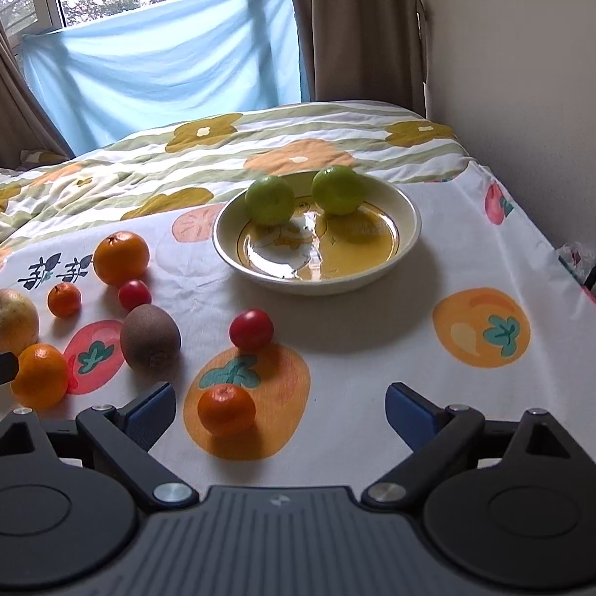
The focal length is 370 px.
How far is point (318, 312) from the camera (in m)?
0.300
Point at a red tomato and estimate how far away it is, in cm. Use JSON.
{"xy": [253, 327], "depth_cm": 26.9}
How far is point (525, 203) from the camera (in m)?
0.851
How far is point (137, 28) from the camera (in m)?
1.193
